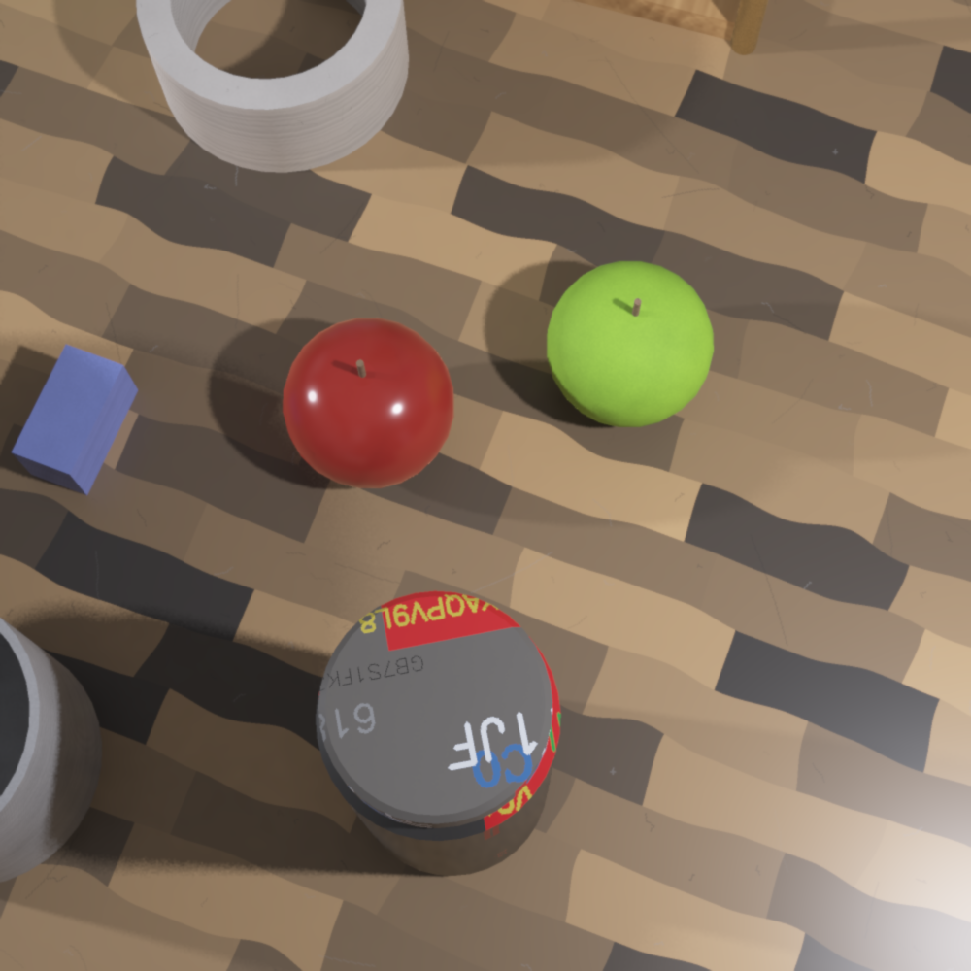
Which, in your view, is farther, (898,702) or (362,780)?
(898,702)

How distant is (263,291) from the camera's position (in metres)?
0.633

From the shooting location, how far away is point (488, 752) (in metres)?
0.424

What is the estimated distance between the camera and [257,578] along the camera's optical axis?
1.960ft

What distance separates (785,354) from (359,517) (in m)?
0.175

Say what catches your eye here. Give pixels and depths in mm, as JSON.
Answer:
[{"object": "block", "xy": [76, 419], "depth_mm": 590}]

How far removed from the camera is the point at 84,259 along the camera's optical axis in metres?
0.638

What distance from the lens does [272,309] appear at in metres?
0.630

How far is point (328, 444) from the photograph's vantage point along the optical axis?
564 millimetres

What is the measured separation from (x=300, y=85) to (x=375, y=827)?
0.291 m

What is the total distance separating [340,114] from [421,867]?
284mm

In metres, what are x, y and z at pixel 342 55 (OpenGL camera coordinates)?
(-0.054, 0.162, -0.609)

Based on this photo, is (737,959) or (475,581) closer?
(737,959)

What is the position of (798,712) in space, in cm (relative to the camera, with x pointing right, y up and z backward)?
(11.3, -8.1, -58.0)

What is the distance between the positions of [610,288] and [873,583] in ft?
0.480

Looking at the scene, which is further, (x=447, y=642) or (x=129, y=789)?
(x=129, y=789)

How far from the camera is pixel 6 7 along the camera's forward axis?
0.673 m

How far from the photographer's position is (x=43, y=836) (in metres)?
0.543
